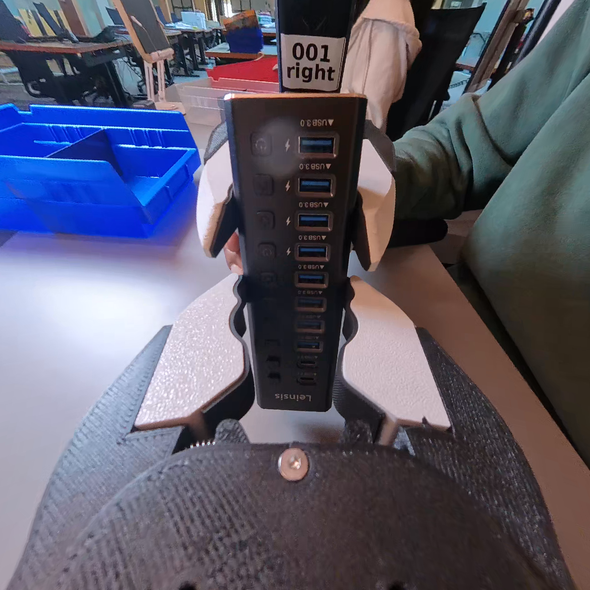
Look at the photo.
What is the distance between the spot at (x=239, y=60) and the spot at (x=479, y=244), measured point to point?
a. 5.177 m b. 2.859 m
b
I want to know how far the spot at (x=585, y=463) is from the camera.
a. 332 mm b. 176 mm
b
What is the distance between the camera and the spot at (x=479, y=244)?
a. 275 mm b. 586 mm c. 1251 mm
a
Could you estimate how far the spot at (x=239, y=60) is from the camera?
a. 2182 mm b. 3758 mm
a
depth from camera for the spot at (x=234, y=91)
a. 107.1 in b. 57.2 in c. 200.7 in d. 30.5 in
d
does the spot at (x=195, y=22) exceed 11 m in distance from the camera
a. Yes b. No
b
